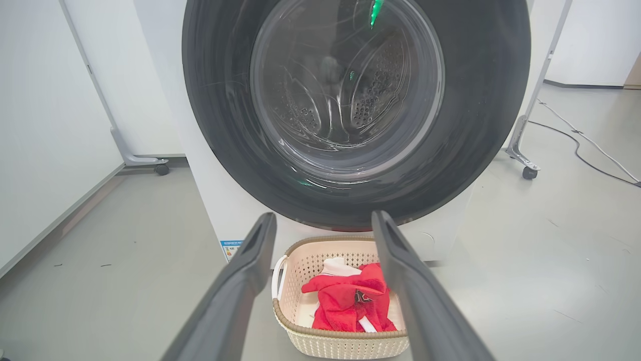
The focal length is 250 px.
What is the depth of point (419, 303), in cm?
6.3
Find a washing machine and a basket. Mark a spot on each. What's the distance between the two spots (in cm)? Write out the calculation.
Washing machine: pixel (343, 99), depth: about 45.1 cm
Basket: pixel (326, 344), depth: about 38.9 cm
Difference across the image: about 41.5 cm
Depth difference = 45.1 - 38.9 = 6.2 cm
Distance = sqrt(difference across the image^2 + depth difference^2) = sqrt(41.5^2 + 6.2^2) = 42.0 cm
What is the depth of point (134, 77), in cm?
89.9
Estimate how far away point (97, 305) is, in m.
0.575
